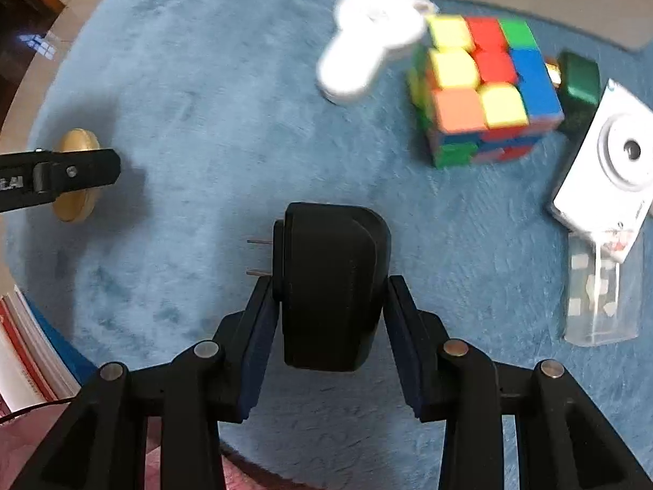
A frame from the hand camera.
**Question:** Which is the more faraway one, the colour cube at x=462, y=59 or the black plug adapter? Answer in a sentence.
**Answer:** Of the colour cube at x=462, y=59 and the black plug adapter, the camera is farther from the colour cube.

